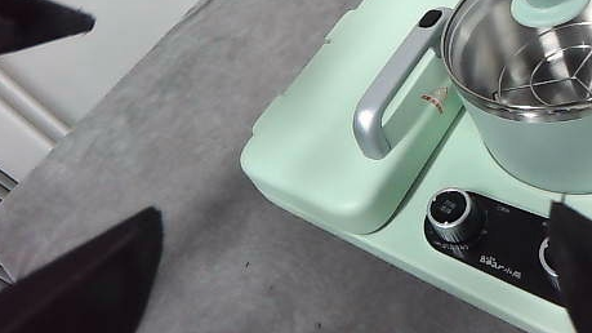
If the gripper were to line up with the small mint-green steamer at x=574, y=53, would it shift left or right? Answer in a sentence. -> To reach the small mint-green steamer at x=574, y=53, the hand has to go right.
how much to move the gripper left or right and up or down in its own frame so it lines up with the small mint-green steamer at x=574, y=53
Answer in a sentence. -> The gripper should go 13.5 centimetres to the right and 4.0 centimetres down.
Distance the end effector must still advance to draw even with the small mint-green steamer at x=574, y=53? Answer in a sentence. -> Only counting the approach direction, the small mint-green steamer at x=574, y=53 is forward of the fingertip plane by 23.8 centimetres.
